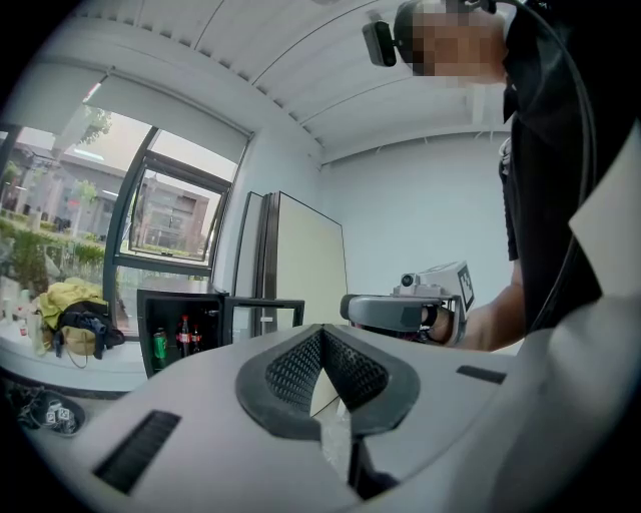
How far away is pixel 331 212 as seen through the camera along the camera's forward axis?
184.7 centimetres

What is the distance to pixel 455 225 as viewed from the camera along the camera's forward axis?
1.064 metres

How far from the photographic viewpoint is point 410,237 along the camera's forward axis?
1287mm

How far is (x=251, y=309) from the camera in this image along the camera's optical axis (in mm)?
650

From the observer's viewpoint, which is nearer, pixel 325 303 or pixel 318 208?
pixel 325 303

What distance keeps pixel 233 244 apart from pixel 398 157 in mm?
1896

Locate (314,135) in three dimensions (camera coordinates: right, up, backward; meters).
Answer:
(-0.079, 1.564, -1.688)

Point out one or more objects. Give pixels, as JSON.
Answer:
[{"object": "bag", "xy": [76, 322]}, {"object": "green can", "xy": [160, 346]}]

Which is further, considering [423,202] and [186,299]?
[423,202]

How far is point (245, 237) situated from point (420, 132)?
2.035 metres

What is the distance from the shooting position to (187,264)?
3.516 ft

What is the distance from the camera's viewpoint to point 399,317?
12.3 cm

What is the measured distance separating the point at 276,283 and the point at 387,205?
4.238 ft

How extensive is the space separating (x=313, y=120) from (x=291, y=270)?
1.750 m

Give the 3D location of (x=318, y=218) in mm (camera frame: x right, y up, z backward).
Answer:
(-19, 339, -1409)

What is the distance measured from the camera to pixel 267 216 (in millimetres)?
1124

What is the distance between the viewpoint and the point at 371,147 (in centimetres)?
151.5

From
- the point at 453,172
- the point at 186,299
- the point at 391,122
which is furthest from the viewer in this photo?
the point at 391,122
